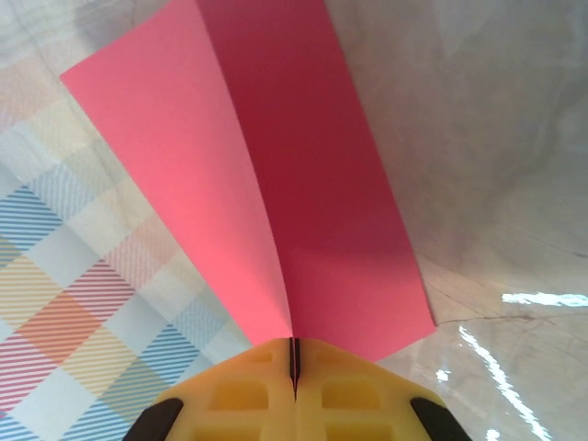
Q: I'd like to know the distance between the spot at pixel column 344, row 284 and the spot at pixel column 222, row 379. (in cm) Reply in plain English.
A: distance from the spot at pixel column 344, row 284 to the spot at pixel column 222, row 379 is roughly 4.2 centimetres
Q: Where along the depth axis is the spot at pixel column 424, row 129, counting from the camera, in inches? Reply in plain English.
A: From the lens, the spot at pixel column 424, row 129 is about 2.4 inches away.
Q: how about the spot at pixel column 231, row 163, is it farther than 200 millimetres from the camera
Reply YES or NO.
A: NO.
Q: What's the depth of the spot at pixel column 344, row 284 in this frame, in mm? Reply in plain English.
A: The spot at pixel column 344, row 284 has a depth from the camera of 97 millimetres.
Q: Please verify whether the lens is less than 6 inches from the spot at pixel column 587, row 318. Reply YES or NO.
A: YES.
